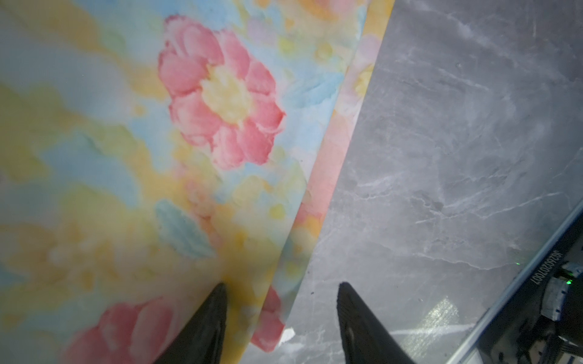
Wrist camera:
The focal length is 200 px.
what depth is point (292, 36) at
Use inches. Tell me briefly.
The estimated depth of point (292, 36) from the camera is 3.6 in.

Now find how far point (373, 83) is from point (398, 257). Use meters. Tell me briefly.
A string stretched from point (398, 257) to point (373, 83) would measure 0.107 m.

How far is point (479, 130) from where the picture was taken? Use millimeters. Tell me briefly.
Seen from the camera, point (479, 130) lies at a depth of 152 mm.

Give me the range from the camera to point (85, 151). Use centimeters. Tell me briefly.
The range from the camera to point (85, 151) is 7.0 cm.

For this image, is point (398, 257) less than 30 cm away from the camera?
Yes.

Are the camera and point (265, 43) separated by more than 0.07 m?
Yes.

